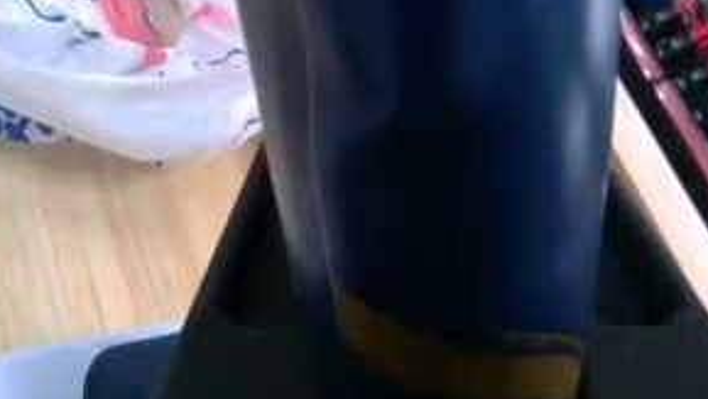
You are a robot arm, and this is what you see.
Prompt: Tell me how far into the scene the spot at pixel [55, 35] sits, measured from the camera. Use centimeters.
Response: about 19.9 cm

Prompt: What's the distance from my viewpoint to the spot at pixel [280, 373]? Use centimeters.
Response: about 7.6 cm

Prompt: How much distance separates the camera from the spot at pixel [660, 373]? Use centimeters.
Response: about 7.4 cm

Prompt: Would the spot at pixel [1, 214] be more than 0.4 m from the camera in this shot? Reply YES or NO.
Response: NO

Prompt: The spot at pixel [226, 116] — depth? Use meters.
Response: about 0.278 m

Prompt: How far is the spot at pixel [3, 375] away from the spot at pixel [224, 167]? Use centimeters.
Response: about 24.3 cm

